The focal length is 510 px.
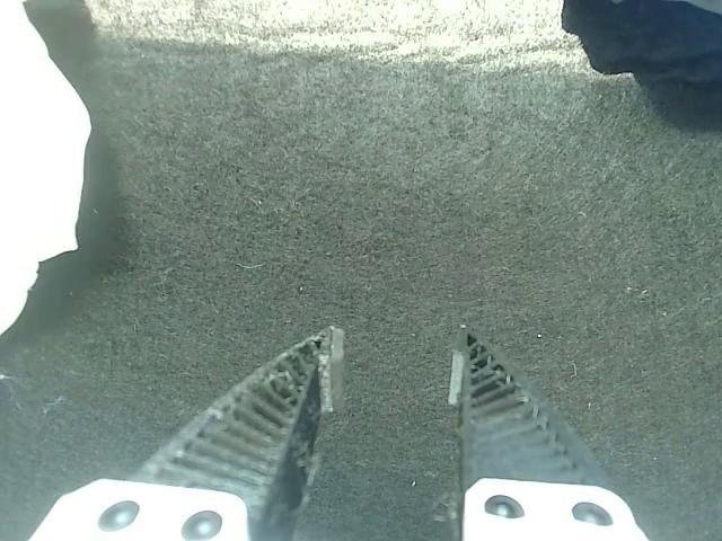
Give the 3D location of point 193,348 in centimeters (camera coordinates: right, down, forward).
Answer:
(-6.4, 3.4, 20.3)

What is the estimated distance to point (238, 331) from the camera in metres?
0.20

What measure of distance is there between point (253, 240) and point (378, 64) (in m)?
0.08

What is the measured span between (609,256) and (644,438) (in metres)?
0.07

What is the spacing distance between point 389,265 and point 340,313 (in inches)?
1.06

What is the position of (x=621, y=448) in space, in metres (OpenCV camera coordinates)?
(0.103, 0.071, 0.199)

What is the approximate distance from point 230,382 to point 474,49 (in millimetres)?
156

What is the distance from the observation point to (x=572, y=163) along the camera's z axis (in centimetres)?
18.7

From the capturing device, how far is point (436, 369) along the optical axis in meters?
0.20

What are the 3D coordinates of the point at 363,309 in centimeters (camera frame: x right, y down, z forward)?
(0.3, 1.8, 19.8)

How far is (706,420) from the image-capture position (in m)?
0.20

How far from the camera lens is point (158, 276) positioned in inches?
7.86

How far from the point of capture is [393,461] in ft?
0.67

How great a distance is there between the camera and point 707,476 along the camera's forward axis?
19.9 cm

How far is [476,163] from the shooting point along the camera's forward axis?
18.8 centimetres

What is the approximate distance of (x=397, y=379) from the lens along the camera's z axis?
201mm

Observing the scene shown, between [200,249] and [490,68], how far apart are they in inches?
4.97

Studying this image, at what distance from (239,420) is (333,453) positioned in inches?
4.57
